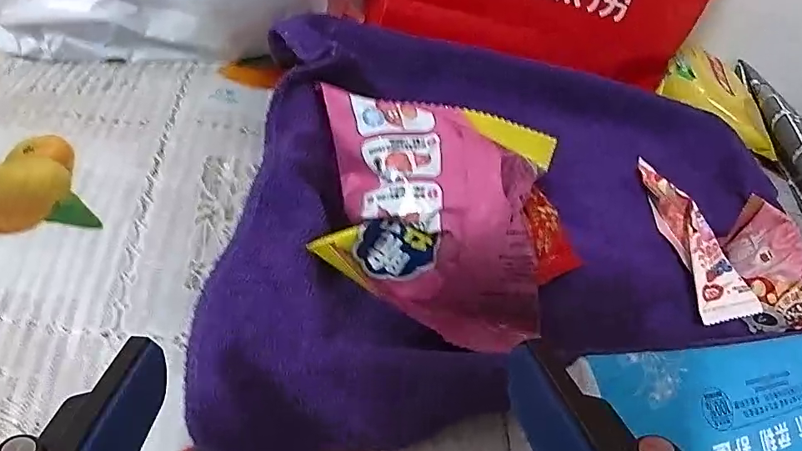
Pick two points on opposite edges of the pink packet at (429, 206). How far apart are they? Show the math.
Physical span ≈ 7.8 cm
Edge pixels: (429, 105), (429, 327)
Apparent span = 327 − 105 = 222 px
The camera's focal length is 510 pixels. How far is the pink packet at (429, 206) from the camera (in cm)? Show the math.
Depth = focal length × physical span / apparent span = 510 × 7.8 / 222 = 17.9 cm
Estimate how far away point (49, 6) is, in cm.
24.6
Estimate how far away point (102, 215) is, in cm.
20.9
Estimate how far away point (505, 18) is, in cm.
30.1
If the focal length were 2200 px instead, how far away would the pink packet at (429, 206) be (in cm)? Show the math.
Depth = focal length × physical span / apparent span = 2200 × 7.8 / 222 = 77.3 cm
